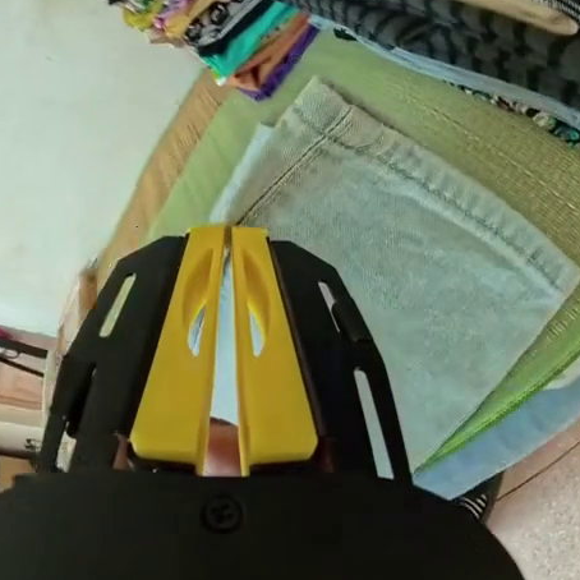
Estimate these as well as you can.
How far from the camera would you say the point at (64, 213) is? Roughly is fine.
103 centimetres

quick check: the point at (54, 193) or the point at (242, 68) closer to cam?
The point at (242, 68)

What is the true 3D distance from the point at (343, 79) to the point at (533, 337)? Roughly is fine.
42 centimetres

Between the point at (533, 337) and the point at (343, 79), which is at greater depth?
The point at (343, 79)

